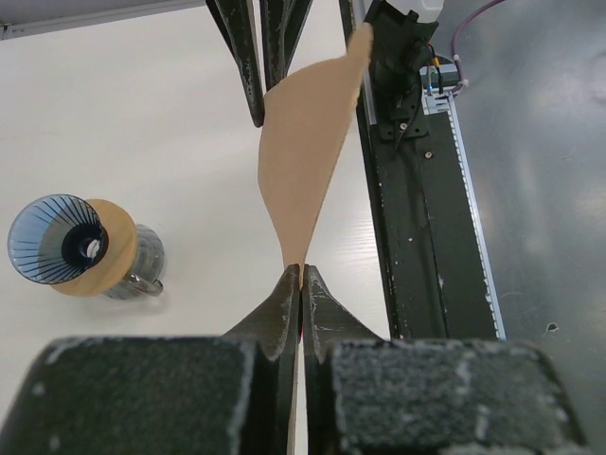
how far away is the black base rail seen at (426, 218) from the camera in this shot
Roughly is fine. That's 510 millimetres.
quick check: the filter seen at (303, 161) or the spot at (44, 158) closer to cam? It looks like the filter seen at (303, 161) is nearer.
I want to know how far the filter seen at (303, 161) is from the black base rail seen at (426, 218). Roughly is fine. Looks like 412 millimetres.
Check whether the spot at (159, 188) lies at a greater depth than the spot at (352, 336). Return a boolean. True
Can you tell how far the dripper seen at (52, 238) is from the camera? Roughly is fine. It's 425 millimetres away.
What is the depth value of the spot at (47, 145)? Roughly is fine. About 618 millimetres.
